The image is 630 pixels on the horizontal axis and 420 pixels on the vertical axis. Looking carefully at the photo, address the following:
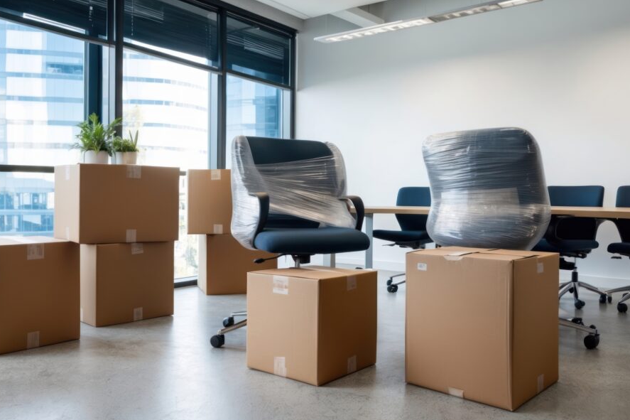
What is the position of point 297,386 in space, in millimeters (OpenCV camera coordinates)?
(-66, 660, 2057)

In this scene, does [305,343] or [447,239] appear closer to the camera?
[305,343]

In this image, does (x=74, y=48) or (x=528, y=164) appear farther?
(x=74, y=48)

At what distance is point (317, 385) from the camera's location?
2059mm

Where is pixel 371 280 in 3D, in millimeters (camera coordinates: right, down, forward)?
(236, 295, 2299)

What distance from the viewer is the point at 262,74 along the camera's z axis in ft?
19.3

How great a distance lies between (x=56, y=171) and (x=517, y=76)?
3.78 meters

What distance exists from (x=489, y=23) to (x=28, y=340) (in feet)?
14.5

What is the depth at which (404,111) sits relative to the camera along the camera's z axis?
5.49 m

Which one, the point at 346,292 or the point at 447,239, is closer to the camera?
the point at 346,292

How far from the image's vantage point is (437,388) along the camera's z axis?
197 centimetres

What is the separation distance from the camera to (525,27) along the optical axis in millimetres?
4773

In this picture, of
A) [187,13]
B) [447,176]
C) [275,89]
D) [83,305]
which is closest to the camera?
[447,176]

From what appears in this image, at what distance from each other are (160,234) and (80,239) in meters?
0.46

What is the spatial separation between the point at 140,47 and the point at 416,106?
8.56ft

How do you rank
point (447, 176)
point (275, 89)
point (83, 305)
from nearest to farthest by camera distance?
point (447, 176)
point (83, 305)
point (275, 89)

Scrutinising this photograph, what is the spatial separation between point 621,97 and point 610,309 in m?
1.79

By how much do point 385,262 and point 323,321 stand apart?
12.0 ft

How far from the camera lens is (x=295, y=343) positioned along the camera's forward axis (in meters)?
2.12

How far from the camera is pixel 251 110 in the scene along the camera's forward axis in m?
5.78

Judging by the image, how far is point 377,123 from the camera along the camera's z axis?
5.69 m

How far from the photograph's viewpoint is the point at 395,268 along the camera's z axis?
557 cm

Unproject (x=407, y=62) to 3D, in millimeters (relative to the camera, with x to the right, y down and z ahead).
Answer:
(929, -1484, 5487)
